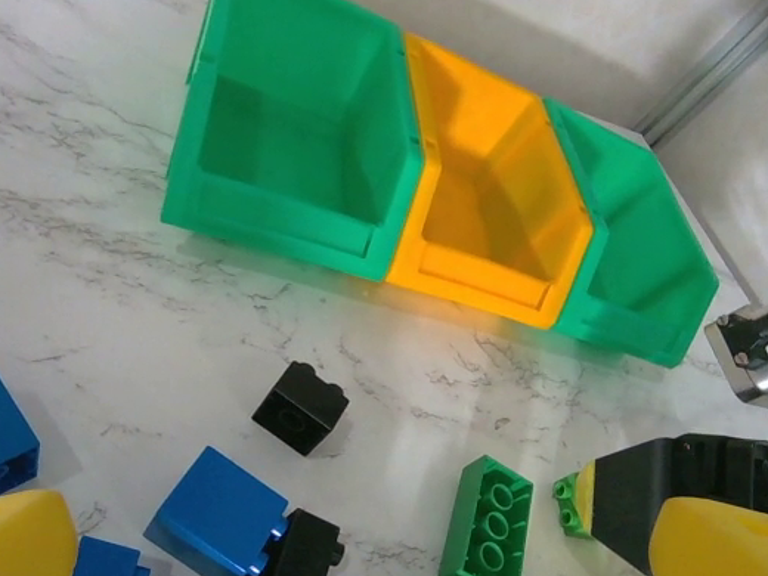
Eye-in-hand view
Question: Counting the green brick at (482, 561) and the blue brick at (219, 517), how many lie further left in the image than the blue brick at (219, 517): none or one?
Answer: none

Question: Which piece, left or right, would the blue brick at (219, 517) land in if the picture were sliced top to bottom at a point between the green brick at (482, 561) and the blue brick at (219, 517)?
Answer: left

